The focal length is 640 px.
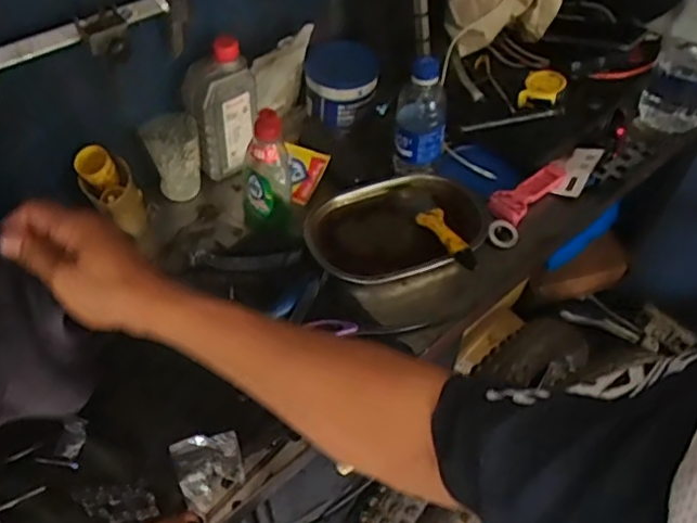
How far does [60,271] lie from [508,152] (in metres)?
0.61

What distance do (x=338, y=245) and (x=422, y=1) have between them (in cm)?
35.0

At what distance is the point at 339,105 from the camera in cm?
88.3

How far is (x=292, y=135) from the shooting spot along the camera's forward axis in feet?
3.06

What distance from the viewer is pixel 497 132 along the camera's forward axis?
0.86m

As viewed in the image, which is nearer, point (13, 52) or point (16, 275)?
point (16, 275)

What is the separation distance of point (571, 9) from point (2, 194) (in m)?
0.88

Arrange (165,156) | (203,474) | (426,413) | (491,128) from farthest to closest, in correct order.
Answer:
(491,128) → (165,156) → (203,474) → (426,413)

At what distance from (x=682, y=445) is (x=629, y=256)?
103.2 cm

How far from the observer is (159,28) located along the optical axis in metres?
0.70

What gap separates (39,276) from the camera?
45.8 centimetres

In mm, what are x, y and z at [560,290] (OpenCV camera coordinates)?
(397, 54, 1221)

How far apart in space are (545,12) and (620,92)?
0.553 ft

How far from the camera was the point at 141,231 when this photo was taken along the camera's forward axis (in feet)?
2.54

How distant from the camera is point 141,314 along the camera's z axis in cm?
45.8

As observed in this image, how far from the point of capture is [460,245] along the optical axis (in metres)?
0.74

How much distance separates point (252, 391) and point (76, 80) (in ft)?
1.34

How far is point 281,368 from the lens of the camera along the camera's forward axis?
44.9 cm

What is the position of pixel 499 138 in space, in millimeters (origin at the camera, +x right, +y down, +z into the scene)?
(199, -163, 858)

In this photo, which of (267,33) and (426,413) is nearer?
(426,413)

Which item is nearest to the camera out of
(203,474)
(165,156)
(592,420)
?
(592,420)

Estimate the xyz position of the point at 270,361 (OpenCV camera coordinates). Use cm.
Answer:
(-5.6, 7.2, 45.2)

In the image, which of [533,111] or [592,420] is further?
[533,111]
